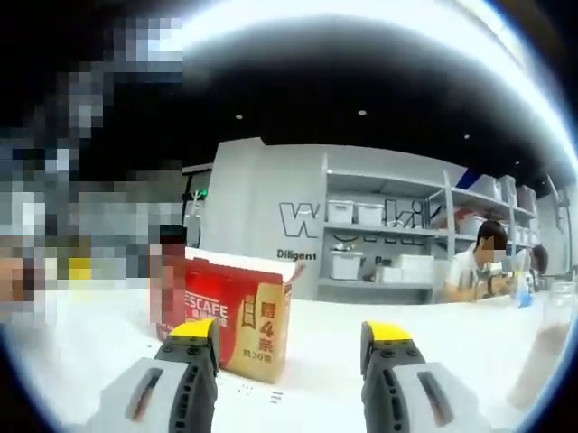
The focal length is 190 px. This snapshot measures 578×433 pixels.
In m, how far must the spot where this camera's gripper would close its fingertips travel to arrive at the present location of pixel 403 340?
0.071

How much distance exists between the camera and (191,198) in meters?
3.382

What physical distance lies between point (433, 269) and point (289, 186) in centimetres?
203.3

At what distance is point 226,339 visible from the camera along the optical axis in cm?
22.9

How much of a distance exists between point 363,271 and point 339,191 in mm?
1071

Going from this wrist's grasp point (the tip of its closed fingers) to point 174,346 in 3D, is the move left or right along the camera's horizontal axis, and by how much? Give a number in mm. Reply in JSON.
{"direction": "left", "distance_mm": 70}

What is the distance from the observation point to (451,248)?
1.486 metres

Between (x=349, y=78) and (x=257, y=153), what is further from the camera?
(x=257, y=153)

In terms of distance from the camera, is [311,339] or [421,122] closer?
[311,339]

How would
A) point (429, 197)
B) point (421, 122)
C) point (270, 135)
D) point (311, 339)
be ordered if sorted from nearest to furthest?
point (311, 339) < point (421, 122) < point (429, 197) < point (270, 135)

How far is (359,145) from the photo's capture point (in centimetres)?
248.8

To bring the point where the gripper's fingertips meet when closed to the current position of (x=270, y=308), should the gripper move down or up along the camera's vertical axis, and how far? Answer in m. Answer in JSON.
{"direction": "down", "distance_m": 0.036}

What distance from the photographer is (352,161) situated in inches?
96.68

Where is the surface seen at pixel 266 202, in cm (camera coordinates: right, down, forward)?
(-33.3, -43.9, 259.2)

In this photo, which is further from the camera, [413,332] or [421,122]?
[421,122]

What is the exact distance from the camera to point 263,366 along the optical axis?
8.43 inches

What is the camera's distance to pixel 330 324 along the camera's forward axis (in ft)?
1.582

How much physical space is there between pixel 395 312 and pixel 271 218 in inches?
84.21

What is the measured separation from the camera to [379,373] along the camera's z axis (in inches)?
2.11

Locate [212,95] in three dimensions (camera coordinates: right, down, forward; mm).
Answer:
(-929, -1655, 1671)

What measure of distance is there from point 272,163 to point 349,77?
5.394ft

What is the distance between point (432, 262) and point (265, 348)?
2.107m

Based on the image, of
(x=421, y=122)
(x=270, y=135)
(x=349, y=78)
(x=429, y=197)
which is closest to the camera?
(x=349, y=78)

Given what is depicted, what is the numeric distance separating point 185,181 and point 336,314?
13.099 feet

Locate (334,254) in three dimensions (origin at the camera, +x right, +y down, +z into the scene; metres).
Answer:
(0.418, 0.197, 1.796)

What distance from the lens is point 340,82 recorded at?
4.750ft

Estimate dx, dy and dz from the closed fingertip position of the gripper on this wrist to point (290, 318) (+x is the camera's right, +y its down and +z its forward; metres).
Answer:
(-0.013, 0.190, 0.388)
